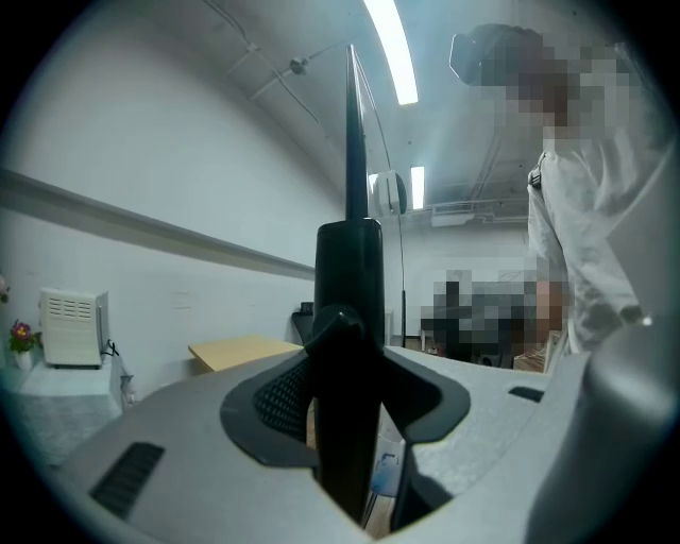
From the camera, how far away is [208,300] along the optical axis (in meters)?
1.072

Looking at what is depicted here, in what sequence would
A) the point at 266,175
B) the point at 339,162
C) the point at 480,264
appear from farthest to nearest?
the point at 480,264 > the point at 339,162 > the point at 266,175

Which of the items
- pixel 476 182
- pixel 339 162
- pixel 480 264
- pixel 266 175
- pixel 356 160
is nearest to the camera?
pixel 356 160

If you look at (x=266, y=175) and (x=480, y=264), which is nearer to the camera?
(x=266, y=175)

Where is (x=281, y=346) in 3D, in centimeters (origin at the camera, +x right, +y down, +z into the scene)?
(-47.2, 60.4, 115.7)

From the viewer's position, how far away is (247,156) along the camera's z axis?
1249mm

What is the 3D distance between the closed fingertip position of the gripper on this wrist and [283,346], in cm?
127.1

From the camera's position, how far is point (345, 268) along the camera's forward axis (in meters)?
0.095

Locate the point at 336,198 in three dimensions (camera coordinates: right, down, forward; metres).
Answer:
(-0.086, -1.401, 2.933)

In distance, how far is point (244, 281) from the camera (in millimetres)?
1408

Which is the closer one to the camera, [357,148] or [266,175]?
[357,148]

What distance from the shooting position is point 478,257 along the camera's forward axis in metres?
3.387

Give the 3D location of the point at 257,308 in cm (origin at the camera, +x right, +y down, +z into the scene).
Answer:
(-86.3, 39.5, 153.8)

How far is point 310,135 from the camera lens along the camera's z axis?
69.37 inches

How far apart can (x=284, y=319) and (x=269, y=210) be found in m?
1.280

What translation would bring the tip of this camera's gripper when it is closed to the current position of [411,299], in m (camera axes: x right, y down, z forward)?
(1.864, 0.697, 3.888)

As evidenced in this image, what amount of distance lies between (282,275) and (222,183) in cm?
115.5

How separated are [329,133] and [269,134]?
891 mm

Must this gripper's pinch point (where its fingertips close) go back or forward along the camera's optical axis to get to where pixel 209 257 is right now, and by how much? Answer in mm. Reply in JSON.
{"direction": "forward", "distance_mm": 977}

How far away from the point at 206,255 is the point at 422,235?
4588 millimetres

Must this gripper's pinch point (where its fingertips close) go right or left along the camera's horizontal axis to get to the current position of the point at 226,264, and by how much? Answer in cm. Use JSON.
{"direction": "left", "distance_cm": 100.6}

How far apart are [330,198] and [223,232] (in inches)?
80.03

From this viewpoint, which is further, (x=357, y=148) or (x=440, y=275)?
(x=440, y=275)

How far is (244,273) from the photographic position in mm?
1407

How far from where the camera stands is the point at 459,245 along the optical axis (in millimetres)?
3643

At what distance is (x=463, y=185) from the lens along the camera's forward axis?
9.224ft

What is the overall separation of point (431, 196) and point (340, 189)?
2239 mm
